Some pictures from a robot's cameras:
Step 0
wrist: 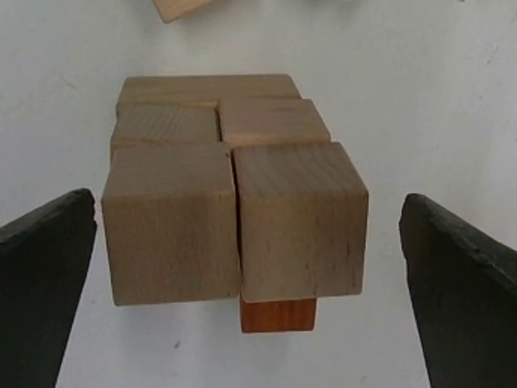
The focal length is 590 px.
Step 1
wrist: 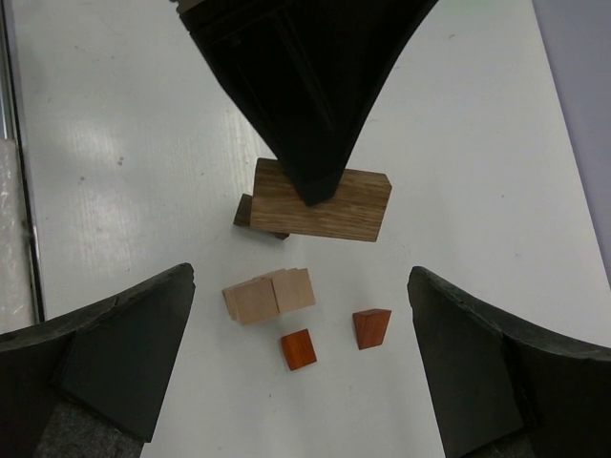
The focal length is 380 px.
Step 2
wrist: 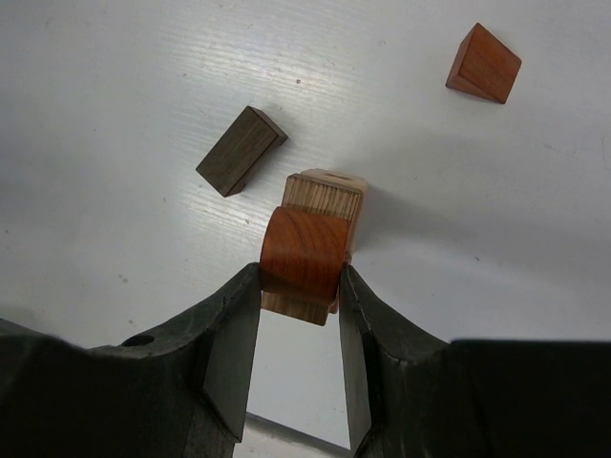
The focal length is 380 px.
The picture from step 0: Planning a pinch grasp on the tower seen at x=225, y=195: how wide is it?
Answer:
6.0 centimetres.
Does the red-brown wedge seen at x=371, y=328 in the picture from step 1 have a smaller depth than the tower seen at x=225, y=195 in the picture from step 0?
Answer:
No.
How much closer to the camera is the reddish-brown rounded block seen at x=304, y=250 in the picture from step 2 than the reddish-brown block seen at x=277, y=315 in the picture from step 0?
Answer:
9.2 centimetres.
